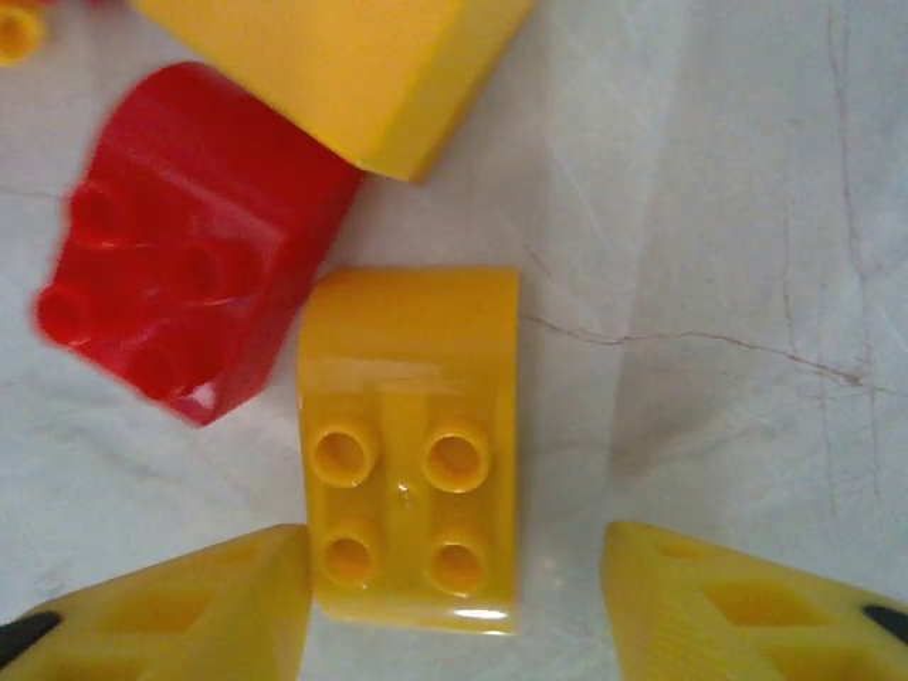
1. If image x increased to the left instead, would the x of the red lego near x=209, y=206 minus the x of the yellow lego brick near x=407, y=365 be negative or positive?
Positive
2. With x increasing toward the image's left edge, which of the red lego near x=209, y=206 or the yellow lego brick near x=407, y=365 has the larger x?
The red lego
